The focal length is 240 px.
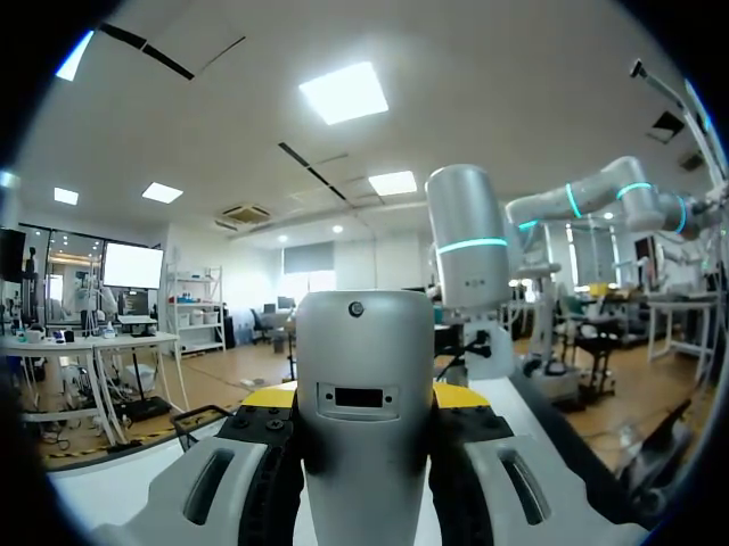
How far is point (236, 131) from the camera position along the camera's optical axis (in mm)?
1766

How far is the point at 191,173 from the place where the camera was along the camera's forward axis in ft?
7.33

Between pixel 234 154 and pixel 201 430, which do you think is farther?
pixel 234 154

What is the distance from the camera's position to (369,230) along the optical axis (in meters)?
5.14

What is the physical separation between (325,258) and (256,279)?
5.969 feet

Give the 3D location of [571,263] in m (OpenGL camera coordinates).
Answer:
(4.512, 0.405, -4.022)

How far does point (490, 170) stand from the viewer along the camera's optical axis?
9.138ft

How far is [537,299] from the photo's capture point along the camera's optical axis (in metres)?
1.85

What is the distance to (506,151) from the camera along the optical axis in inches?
89.98

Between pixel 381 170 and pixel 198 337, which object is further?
pixel 198 337

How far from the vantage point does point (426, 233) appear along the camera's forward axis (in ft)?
17.07

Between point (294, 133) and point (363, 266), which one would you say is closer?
point (294, 133)

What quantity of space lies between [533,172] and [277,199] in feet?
12.96

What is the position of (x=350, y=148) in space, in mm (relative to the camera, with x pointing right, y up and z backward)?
(-221, 1483, -2395)

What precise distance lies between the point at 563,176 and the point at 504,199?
1208 millimetres

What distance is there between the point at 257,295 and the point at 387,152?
15.108 ft

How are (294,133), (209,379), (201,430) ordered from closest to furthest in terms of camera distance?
1. (201,430)
2. (294,133)
3. (209,379)

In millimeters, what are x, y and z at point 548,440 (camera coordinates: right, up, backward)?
(281, -252, -237)

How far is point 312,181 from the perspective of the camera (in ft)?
10.14

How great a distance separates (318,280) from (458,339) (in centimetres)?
536.4

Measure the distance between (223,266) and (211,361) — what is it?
7.428 ft

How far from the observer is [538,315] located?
71.75 inches

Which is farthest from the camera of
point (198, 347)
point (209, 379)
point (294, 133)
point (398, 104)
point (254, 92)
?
point (198, 347)
